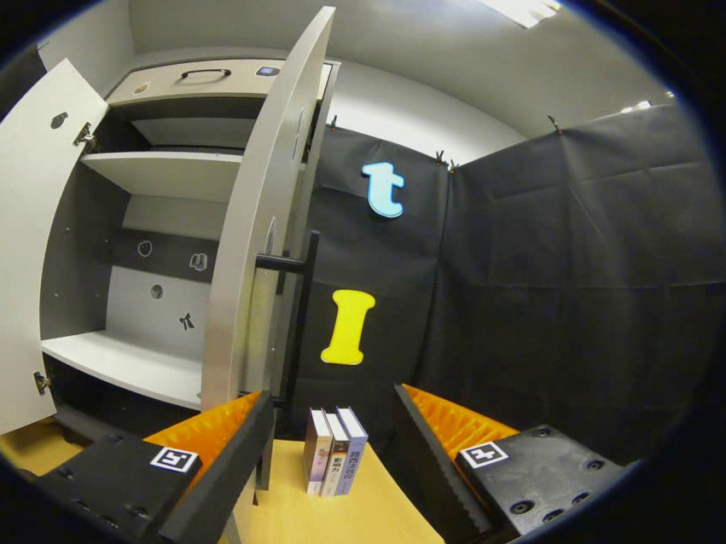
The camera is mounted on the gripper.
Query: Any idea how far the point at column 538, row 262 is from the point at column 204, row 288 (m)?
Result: 0.952 m
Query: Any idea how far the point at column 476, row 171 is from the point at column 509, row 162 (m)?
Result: 0.174 m
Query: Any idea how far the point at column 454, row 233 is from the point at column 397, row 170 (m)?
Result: 0.382 m
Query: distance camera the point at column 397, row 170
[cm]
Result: 108.1 cm
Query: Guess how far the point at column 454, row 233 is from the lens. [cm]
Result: 108.4 cm
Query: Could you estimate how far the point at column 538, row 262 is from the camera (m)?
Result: 0.737 m
